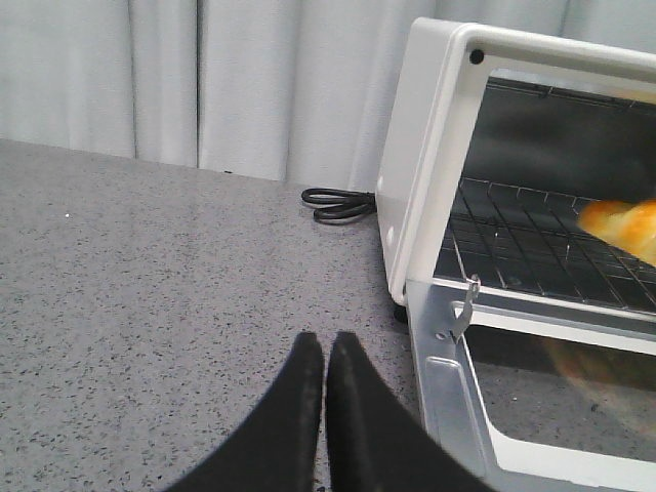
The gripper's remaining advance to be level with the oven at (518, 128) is 39.1 centimeters.
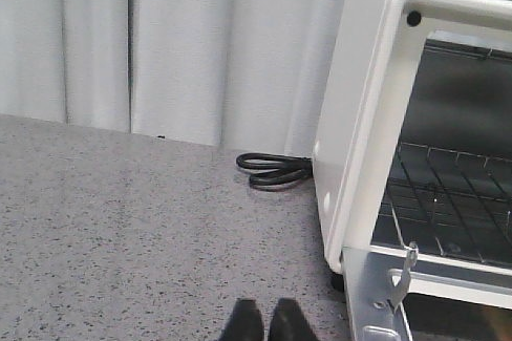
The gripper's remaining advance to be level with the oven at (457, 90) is 39.3 centimeters.
